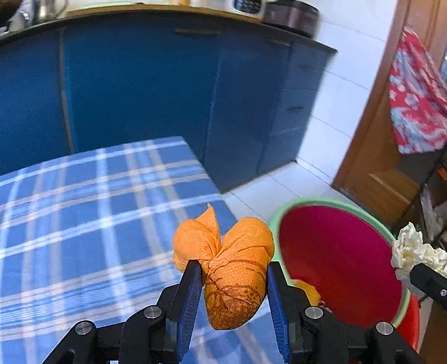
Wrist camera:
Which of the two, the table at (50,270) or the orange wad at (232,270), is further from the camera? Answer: the table
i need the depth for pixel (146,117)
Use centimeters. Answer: 63.7 centimeters
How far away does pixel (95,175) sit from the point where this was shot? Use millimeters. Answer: 308 millimeters
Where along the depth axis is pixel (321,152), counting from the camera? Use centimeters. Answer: 135.2 centimeters
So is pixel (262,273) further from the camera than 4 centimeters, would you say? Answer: yep
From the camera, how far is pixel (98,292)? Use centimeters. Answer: 17.8 centimeters
